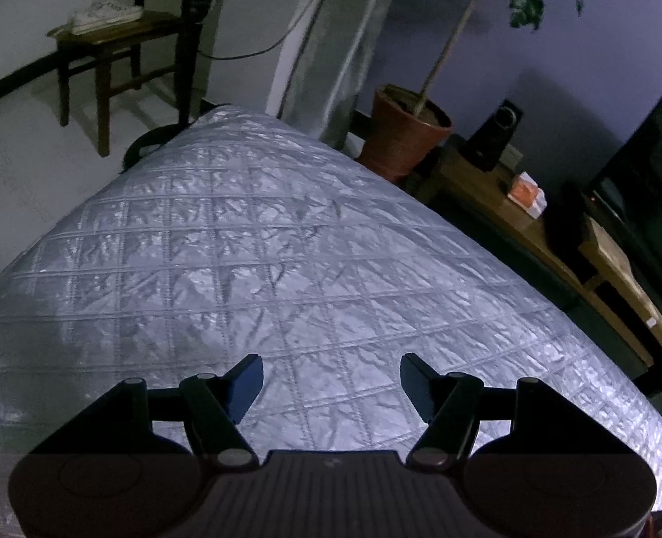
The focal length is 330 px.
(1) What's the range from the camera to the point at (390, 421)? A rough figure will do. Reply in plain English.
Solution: From the viewpoint of this photo, the point at (390, 421) is 28 cm away.
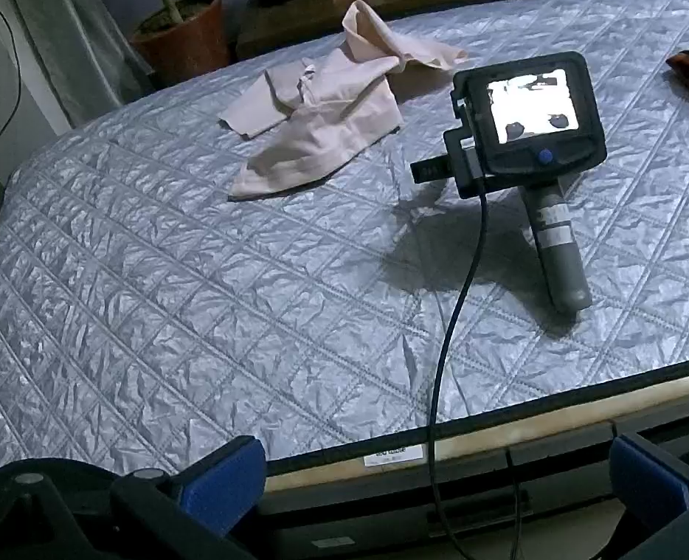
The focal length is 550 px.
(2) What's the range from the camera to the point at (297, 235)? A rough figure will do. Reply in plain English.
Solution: From the viewpoint of this photo, the point at (297, 235) is 53 cm away.
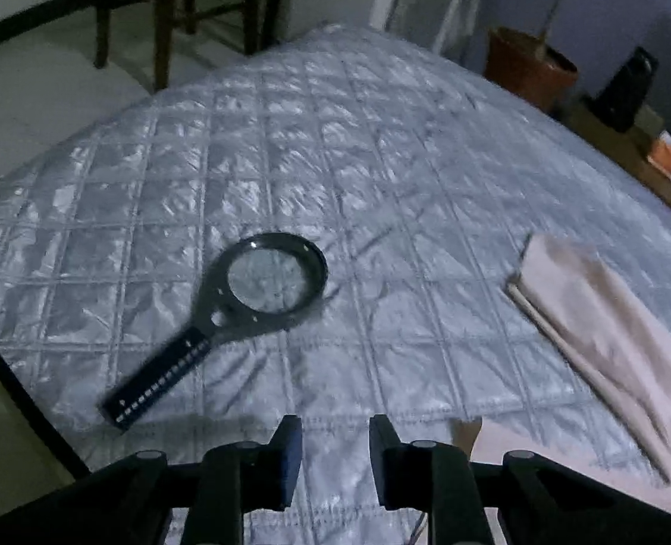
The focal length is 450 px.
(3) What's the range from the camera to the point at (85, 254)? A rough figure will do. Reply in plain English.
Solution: From the viewpoint of this photo, the point at (85, 254) is 26 cm away.
